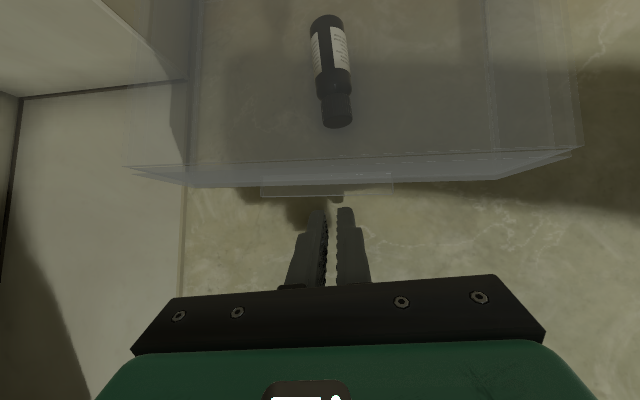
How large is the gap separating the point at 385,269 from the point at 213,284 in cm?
15.2

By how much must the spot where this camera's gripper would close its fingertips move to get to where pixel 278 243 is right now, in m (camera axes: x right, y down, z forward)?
(-0.046, 0.023, 0.036)

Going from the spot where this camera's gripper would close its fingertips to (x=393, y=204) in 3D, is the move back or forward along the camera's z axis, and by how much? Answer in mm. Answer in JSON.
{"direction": "forward", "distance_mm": 25}

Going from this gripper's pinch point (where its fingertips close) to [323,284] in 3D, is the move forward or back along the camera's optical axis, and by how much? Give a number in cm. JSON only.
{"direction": "back", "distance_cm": 5.2}

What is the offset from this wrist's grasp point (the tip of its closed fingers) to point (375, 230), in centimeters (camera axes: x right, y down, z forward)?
(3.7, 1.1, 2.5)

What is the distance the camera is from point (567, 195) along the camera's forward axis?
6.74 inches

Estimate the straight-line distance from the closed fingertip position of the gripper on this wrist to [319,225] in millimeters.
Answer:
25

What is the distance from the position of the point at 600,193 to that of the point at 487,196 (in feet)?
0.25

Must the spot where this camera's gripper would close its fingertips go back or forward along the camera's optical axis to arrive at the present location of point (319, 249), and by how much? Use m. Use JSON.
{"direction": "back", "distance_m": 0.046}

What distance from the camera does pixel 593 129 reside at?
0.568 feet

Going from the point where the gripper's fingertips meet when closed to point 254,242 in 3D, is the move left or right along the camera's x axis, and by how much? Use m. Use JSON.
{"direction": "left", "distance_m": 0.068}

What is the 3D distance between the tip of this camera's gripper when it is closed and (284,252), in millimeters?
61

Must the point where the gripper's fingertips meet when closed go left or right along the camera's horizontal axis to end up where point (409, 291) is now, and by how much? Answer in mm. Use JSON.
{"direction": "right", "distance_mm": 18}

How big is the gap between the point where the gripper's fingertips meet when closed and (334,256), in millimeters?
43

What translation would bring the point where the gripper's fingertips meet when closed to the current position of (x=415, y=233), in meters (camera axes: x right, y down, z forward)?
(0.068, 0.012, 0.020)

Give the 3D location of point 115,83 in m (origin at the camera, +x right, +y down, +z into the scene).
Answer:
(-0.209, -0.119, 0.232)

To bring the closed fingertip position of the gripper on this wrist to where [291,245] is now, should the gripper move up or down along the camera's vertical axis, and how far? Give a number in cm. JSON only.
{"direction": "down", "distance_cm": 2.5}

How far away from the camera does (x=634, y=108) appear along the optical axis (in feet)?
0.56

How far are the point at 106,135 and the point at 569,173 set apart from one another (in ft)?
1.37

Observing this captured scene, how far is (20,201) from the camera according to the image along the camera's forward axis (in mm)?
244
